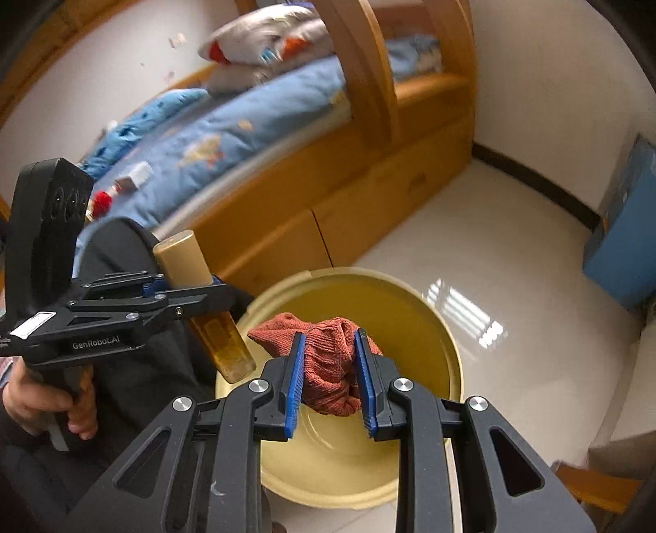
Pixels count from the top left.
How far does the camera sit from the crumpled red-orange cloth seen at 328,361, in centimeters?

11.3 cm

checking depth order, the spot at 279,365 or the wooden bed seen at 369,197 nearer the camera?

the spot at 279,365

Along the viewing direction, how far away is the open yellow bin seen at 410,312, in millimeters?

305 mm

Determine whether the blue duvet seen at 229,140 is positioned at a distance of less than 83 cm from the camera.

yes

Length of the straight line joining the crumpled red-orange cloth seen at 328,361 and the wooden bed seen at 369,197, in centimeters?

48.9 cm

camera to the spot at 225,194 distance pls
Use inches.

14.5 in

